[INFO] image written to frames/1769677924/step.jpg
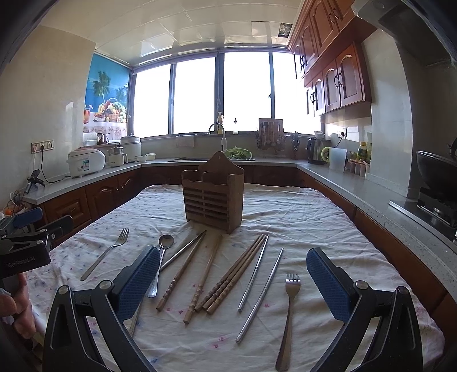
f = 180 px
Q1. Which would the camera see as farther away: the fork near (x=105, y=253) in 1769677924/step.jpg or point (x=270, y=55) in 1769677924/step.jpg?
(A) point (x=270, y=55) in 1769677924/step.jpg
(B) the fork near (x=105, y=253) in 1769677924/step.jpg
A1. A

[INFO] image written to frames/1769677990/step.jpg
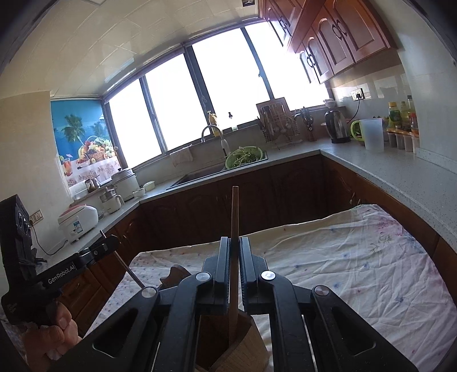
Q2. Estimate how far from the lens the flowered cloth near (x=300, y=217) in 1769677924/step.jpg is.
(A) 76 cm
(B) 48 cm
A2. B

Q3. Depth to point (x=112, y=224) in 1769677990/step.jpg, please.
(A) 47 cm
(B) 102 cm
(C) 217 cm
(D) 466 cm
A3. B

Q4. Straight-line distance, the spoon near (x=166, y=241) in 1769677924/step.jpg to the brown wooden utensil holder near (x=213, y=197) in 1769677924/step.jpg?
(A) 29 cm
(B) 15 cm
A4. B

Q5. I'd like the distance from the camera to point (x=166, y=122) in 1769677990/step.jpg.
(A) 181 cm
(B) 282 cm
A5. A

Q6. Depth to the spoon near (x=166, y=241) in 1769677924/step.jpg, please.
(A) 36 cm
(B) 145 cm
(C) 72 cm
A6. A

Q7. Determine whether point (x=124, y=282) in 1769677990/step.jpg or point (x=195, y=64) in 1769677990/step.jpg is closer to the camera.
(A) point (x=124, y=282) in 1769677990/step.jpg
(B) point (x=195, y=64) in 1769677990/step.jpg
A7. A

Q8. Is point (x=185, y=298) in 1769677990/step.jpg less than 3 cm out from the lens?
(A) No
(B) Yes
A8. A

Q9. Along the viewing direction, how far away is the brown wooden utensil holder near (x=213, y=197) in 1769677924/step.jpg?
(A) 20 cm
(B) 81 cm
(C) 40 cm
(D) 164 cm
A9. C

